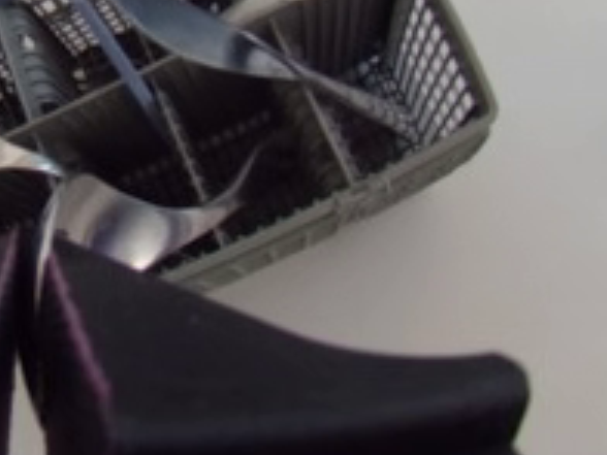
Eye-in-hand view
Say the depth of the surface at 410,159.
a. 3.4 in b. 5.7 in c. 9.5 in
c. 9.5 in

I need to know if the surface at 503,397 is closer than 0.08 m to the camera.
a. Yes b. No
a. Yes

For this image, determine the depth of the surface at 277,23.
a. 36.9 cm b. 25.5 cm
b. 25.5 cm

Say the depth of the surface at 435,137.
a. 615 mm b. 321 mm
b. 321 mm

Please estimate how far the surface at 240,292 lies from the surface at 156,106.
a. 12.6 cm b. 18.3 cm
a. 12.6 cm

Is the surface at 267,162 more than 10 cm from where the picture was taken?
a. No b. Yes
b. Yes

